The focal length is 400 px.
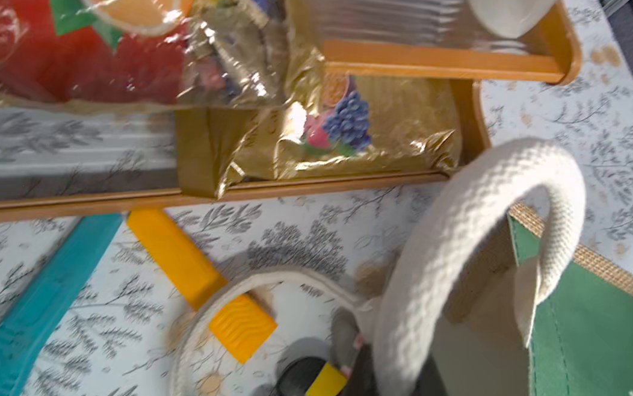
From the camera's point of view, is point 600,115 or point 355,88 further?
point 600,115

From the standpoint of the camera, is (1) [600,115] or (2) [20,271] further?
(1) [600,115]

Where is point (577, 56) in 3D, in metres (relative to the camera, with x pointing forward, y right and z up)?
(0.283, 0.210, 0.105)

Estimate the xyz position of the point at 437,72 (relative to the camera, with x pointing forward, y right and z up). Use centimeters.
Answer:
(26.4, 8.5, 8.2)

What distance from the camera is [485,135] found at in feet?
1.332

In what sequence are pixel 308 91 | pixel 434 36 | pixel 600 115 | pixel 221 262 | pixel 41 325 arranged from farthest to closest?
pixel 600 115, pixel 221 262, pixel 41 325, pixel 434 36, pixel 308 91

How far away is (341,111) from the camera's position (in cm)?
35.7

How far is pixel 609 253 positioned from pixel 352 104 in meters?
0.376

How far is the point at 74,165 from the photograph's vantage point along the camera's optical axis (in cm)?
34.8

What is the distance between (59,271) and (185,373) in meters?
0.108

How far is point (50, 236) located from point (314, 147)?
0.196 m

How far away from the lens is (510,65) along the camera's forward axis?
283 millimetres

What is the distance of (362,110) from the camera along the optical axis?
0.359 metres

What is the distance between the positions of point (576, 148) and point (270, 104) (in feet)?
1.544

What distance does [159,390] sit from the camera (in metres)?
0.329

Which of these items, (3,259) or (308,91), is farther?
(3,259)

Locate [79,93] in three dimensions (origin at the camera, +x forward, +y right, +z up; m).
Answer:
(0.186, -0.097, 0.043)

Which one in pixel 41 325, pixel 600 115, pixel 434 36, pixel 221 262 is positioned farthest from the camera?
pixel 600 115

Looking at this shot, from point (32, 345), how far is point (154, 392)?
0.080 meters

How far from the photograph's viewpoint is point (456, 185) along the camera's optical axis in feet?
0.263

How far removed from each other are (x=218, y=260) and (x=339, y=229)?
0.104 meters

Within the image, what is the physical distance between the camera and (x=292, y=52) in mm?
203

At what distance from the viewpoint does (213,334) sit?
344mm
